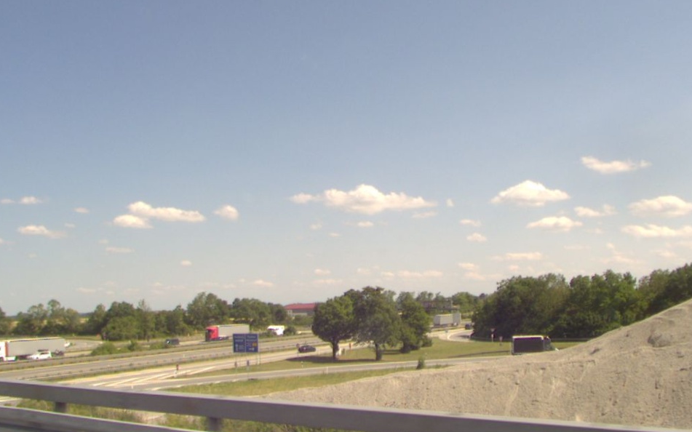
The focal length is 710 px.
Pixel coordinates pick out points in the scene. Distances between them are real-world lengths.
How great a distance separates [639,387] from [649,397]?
95 centimetres

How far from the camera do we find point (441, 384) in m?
40.3

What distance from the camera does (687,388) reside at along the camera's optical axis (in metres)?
32.3

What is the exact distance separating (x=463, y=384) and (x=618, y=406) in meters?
8.71

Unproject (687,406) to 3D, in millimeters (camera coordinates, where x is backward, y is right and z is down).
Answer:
(-31364, 15126, 8127)

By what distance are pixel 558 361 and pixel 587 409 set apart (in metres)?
12.4

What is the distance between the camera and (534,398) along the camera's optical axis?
120 ft

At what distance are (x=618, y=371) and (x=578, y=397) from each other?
7.88 ft

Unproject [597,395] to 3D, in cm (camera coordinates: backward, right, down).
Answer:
(-3475, 1239, 850)

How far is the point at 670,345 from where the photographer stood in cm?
4099

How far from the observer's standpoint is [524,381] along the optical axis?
37893mm

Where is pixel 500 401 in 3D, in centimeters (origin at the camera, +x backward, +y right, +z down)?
(-3725, 822, 948)

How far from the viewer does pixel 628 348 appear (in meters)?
42.8

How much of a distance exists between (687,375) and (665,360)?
1849mm

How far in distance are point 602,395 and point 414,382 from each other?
1104 centimetres

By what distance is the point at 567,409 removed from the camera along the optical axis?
34.8 m

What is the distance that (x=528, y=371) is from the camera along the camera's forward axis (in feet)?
126

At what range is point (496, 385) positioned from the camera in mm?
38477
